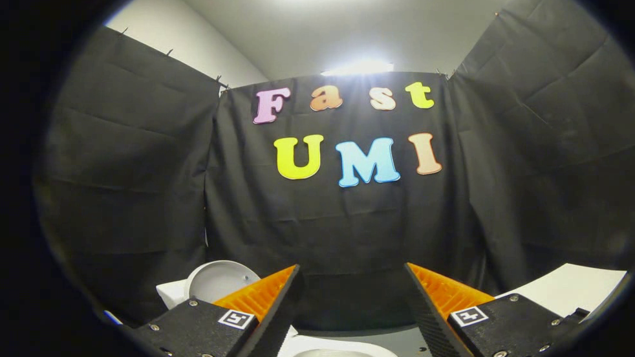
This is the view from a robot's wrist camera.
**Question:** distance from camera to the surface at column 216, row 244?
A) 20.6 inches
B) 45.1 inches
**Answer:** B

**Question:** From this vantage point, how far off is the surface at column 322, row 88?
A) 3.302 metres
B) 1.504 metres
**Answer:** B

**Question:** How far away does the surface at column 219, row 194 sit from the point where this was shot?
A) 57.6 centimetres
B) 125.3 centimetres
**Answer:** B

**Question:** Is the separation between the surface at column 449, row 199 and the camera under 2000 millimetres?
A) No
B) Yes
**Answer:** B

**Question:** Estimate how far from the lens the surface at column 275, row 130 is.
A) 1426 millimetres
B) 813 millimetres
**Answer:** A

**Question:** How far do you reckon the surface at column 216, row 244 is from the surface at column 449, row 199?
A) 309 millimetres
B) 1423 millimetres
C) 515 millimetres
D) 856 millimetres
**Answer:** B

